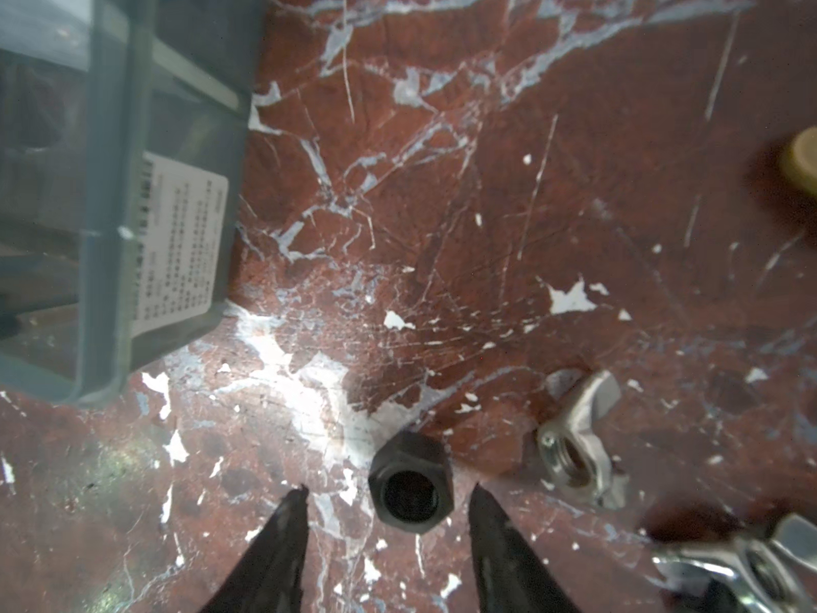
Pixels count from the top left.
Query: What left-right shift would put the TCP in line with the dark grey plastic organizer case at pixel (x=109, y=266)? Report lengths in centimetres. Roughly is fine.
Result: left by 5 centimetres
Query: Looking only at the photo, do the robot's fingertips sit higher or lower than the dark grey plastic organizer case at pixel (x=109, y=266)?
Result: lower
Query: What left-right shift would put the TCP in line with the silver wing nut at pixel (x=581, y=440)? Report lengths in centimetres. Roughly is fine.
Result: right by 5 centimetres
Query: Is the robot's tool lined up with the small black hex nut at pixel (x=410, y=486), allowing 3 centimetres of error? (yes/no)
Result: yes
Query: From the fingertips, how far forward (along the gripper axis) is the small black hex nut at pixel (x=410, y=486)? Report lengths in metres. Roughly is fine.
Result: 0.01 metres
